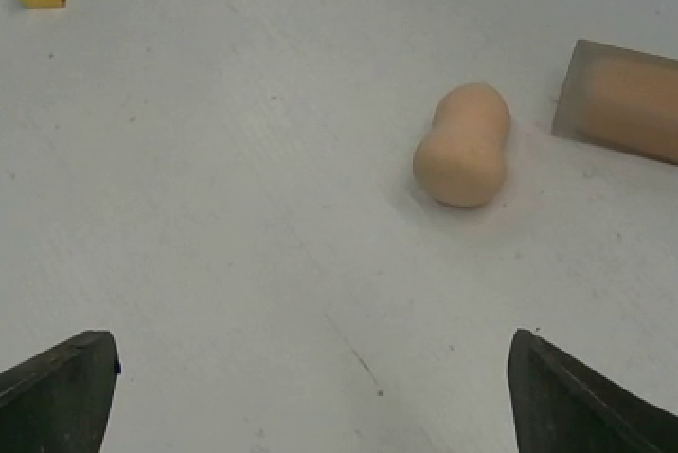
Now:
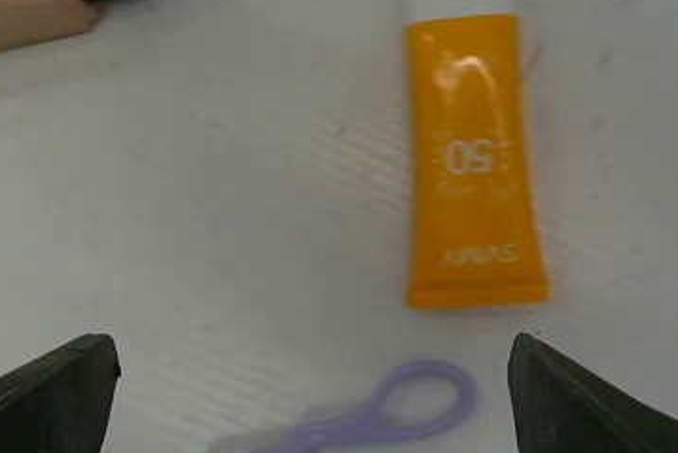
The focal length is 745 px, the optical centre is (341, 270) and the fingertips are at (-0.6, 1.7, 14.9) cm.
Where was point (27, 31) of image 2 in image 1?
[655, 145]
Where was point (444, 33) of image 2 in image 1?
out of view
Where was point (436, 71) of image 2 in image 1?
out of view
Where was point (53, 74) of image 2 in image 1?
[648, 183]
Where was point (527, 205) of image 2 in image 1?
out of view
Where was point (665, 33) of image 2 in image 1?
out of view
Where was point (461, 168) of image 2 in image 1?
out of view
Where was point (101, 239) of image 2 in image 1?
[628, 312]
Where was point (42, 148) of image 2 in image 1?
[612, 226]
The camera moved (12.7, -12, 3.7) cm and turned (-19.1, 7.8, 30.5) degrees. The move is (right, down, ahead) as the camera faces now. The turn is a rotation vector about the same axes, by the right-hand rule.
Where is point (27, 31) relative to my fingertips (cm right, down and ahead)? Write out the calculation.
In image 1: (655, 145)
Lens distortion: small
Without the rotation = (655, 145) rotated by (19.1, -7.8, -30.5) degrees = (397, -254)
Shift in x = 397 − 27 = 370 px
Pixels from centre = 397 − 341 = 56 px
Depth = (focal length × move right − pixels from centre × move ahead) / shift = (745 × 12.7 − 56 × 3.7) / 370 = (9461.5 − 207.2) / 370 = 9254.3 / 370 = 25.0 cm
Right of the camera ≈ -10.7 cm
Down from the camera ≈ -8.1 cm
From the fingertips = (right, down, depth) − fingertips = (-10.7, -8.1, 25.0) − (-0.6, 1.7, 14.9) = (-10.1, -9.8, 10.1) cm
Between the fingers? no
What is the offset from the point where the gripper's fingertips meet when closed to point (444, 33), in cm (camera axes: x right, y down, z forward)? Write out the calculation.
In image 1: out of view, so can't triangulate
Estimated depth ≈ 22.7 cm
Right of the camera = (x − centre x) × depth / focal length = (444 − 341) × 22.7 / 745 = 3.1 cm
Down from the camera = (y − centre y) × depth / focal length = (33 − 270) × 22.7 / 745 = -7.2 cm
From the fingertips = (right, down, depth) − fingertips = (3.1, -7.2, 22.7) − (-0.6, 1.7, 14.9) = (3.7, -8.9, 7.8) cm
Between the fingers? no
